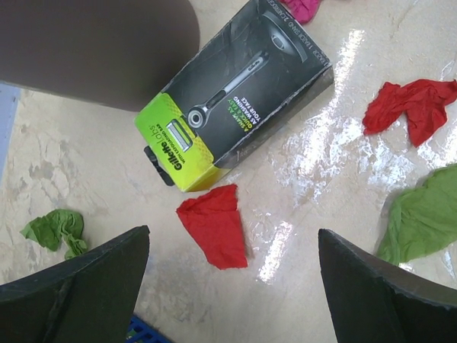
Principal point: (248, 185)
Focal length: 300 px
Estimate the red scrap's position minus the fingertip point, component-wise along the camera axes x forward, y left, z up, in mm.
(182, 29, -21)
